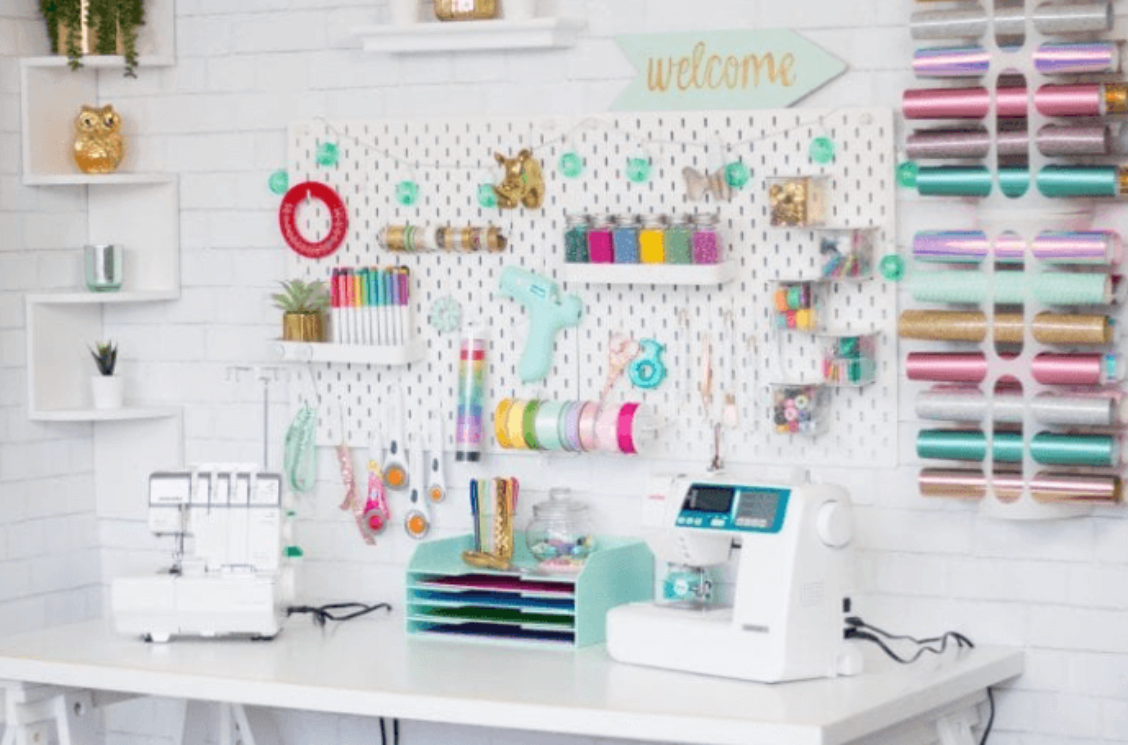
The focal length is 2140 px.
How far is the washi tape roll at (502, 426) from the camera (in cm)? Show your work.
Endpoints: (504, 397), (502, 448)
Real span ~ 10.3 cm
Span in the image = sqrt((504 - 502)**2 + (448 - 397)**2) = 51 px
Depth = focal length * real span / span in the image = 2140 * 10.3 / 51 = 432.2 cm
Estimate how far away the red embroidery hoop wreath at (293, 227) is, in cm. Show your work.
Endpoints: (313, 180), (313, 259)
Real span ~ 16.9 cm
Span in the image = 259 - 180 = 79 px
Depth = focal length * real span / span in the image = 2140 * 16.9 / 79 = 457.8 cm
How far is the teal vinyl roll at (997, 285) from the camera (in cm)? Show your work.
Endpoints: (905, 287), (1112, 289)
Real span ~ 36.8 cm
Span in the image = sqrt((1112 - 905)**2 + (289 - 287)**2) = 207 px
Depth = focal length * real span / span in the image = 2140 * 36.8 / 207 = 380.4 cm
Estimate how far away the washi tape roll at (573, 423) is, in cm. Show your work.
Endpoints: (571, 400), (570, 452)
Real span ~ 10.3 cm
Span in the image = sqrt((571 - 570)**2 + (452 - 400)**2) = 52 px
Depth = focal length * real span / span in the image = 2140 * 10.3 / 52 = 423.9 cm
